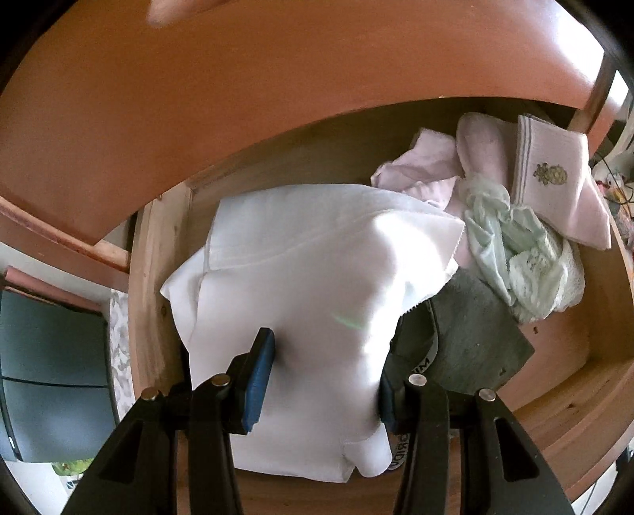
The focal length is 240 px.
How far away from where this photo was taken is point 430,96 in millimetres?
77

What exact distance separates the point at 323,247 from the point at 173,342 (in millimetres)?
142

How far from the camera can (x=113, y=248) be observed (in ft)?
0.47

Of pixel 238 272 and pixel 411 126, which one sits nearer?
pixel 238 272

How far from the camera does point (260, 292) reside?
0.434ft

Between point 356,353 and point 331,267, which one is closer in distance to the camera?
point 356,353

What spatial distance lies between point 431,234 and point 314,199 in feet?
0.23

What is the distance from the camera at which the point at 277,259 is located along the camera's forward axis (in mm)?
137

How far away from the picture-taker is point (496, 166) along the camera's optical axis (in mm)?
122

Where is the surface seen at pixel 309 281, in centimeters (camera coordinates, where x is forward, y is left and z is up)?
(12.0, 0.3, -0.5)

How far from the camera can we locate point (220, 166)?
0.718ft

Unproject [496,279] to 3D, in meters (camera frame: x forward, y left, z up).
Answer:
(0.115, -0.107, -0.004)

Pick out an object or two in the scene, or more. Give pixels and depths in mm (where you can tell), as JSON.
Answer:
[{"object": "open drawer", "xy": [594, 317]}, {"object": "white garment", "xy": [301, 285], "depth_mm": 122}, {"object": "pink sock", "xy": [555, 186]}, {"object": "pale green cloth", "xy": [511, 246], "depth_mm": 117}]

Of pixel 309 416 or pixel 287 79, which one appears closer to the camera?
pixel 287 79

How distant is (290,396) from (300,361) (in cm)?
1.9

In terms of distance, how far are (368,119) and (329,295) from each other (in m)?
0.19

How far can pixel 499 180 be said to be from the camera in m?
0.12

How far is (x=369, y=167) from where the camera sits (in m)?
0.19
